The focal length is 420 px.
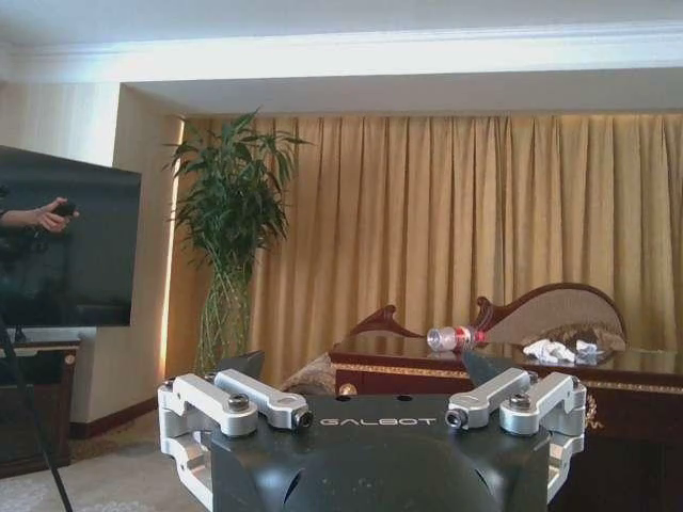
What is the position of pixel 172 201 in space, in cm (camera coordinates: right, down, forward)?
(-135.9, -47.7, 332.7)

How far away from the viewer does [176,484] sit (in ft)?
6.36

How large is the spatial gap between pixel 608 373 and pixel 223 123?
307.8 centimetres

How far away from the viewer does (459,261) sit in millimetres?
3054

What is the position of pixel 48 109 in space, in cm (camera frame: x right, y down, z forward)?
(-194.5, -100.1, 274.5)

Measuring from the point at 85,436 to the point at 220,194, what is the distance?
168.4 cm

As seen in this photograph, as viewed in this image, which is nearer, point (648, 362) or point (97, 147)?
point (648, 362)

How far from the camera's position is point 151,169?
10.023ft

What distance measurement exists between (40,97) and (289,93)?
5.436 ft

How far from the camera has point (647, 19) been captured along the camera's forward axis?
2.23 metres

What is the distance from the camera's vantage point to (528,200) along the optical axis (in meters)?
3.10

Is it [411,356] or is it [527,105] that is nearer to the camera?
[411,356]

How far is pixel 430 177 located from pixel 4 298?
8.896ft

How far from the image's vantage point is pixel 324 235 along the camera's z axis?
323.7 centimetres

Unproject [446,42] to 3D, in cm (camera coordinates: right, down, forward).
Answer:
(59.5, -126.4, 240.8)

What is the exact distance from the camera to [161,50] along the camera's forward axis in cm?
266.1

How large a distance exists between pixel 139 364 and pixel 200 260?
87.5 cm

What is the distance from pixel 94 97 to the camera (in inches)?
106.53

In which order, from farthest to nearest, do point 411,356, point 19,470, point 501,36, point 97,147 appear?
point 97,147 > point 501,36 > point 19,470 > point 411,356

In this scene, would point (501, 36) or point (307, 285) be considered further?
point (307, 285)

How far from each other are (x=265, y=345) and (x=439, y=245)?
1475 mm

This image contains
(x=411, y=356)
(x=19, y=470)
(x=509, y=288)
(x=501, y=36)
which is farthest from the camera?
(x=509, y=288)

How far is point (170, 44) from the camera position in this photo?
265.2 cm
